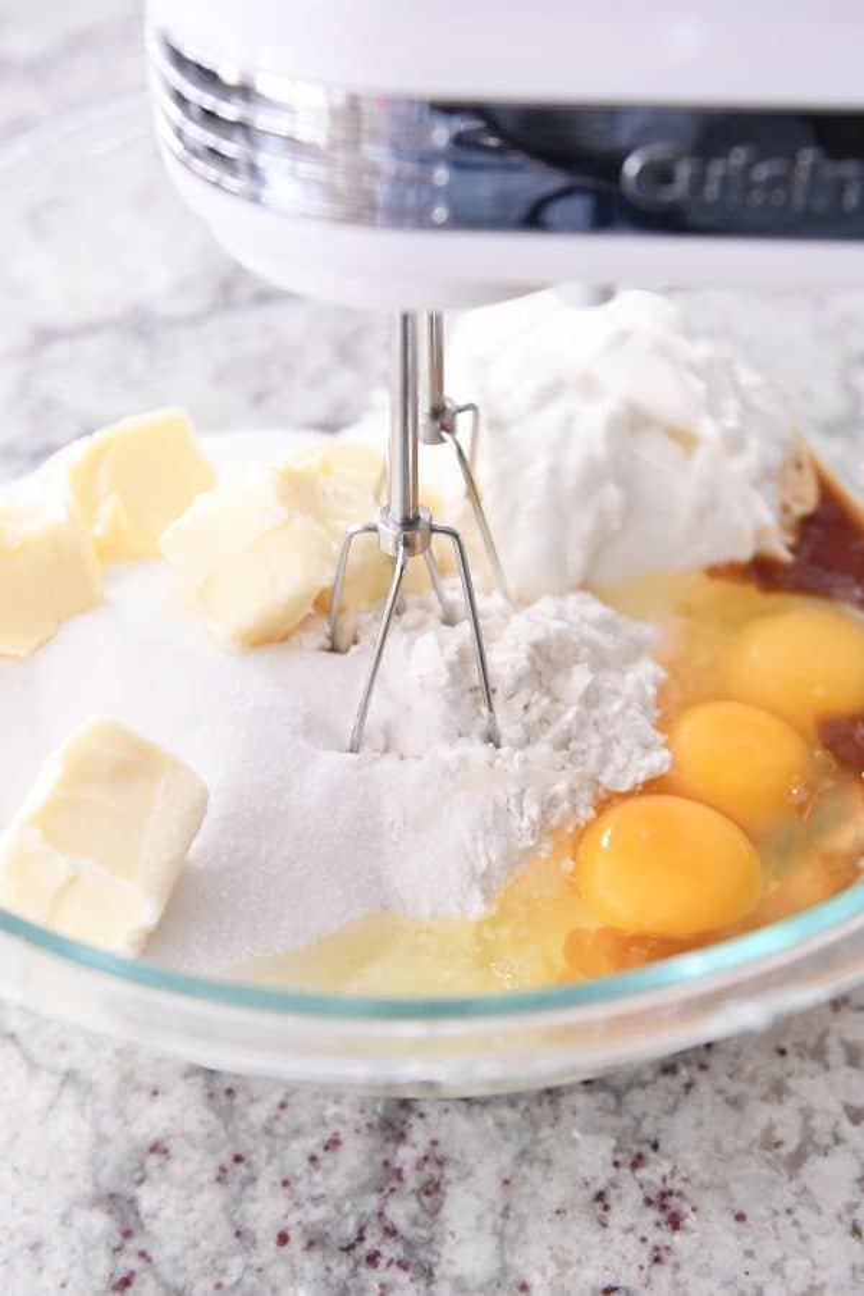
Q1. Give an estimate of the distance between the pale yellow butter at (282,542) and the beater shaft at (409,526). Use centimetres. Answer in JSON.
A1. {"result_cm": 5.8}

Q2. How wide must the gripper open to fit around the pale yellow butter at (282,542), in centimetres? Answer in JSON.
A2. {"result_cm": 5.1}

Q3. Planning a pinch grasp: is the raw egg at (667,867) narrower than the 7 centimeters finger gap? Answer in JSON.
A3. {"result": true}

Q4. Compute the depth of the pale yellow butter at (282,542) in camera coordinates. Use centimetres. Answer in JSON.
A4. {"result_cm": 58.6}

